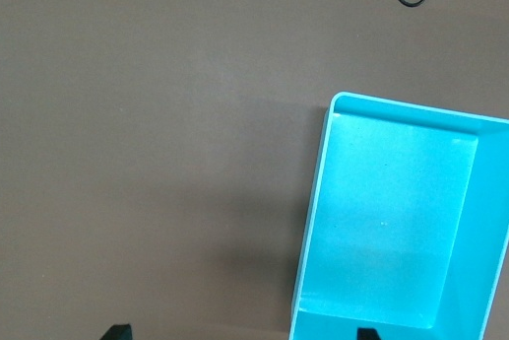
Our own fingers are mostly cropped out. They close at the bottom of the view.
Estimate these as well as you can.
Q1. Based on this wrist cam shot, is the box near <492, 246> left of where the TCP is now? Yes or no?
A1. No

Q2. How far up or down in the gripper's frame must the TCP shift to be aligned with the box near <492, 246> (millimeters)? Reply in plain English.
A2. Move 33 mm down.

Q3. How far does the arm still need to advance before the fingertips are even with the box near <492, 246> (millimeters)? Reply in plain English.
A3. 291 mm more.

